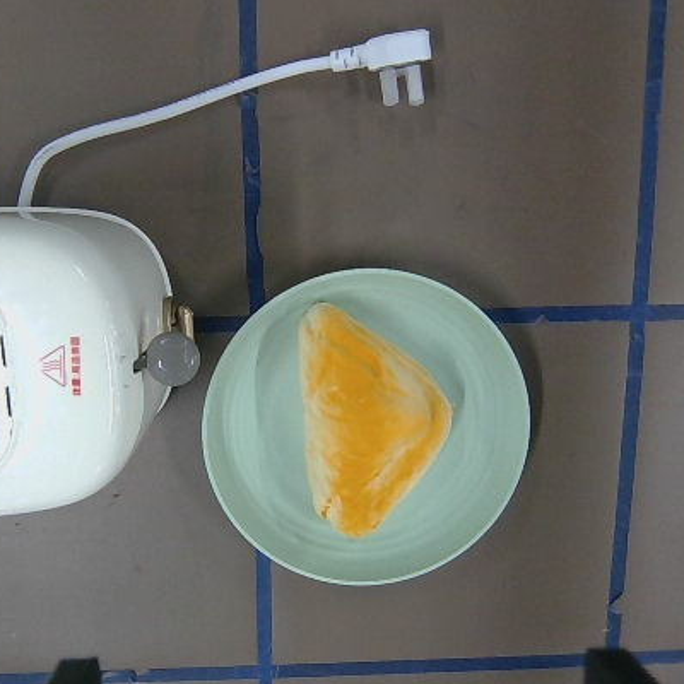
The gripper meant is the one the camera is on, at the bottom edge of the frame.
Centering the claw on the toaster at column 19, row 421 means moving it 12 centimeters to the left and 3 centimeters up.
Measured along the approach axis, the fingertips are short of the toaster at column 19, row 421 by 18 centimeters.
